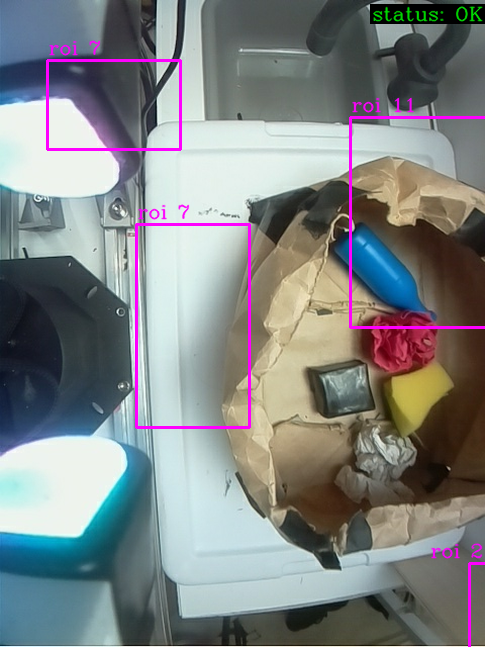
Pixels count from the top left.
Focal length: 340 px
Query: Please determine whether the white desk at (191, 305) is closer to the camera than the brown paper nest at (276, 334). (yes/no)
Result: No.
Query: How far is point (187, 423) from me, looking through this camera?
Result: About 280 millimeters.
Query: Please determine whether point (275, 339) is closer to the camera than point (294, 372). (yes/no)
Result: Yes.
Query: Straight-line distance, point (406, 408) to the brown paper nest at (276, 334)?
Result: About 158 millimeters.
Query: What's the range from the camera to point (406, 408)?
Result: About 262 millimeters.
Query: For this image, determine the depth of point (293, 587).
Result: About 286 millimeters.
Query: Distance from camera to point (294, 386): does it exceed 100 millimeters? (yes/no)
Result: Yes.
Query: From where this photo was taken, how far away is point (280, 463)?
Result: About 280 millimeters.
